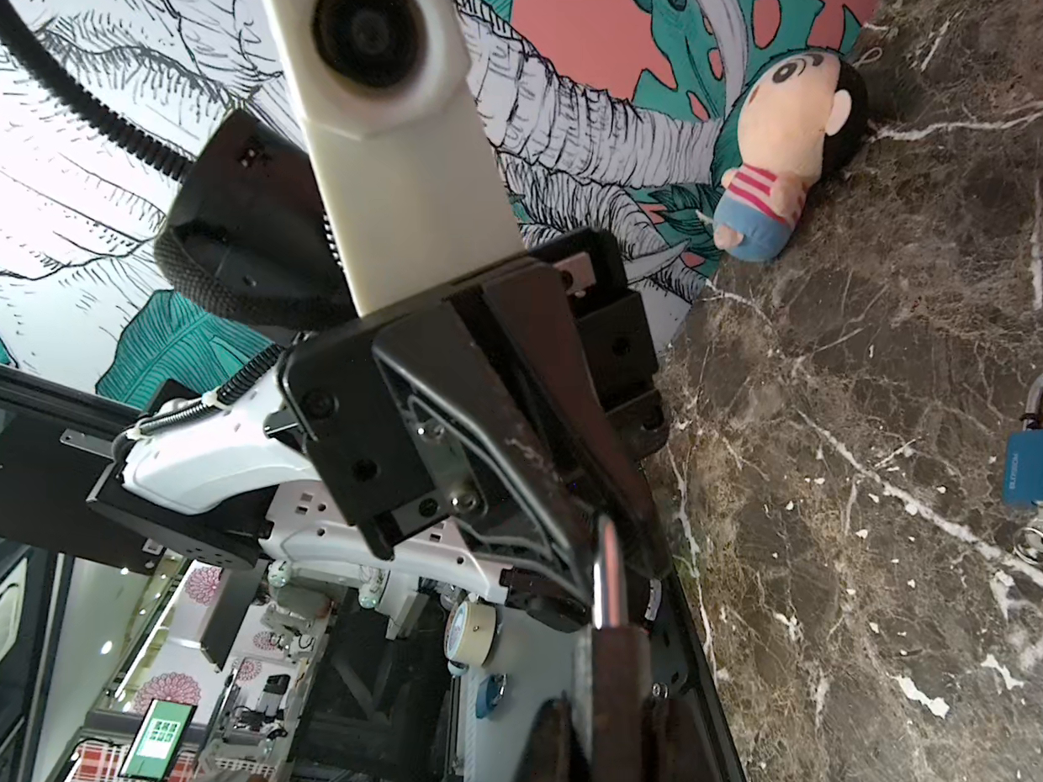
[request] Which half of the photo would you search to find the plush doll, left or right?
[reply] right
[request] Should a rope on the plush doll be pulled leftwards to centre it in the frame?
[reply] yes
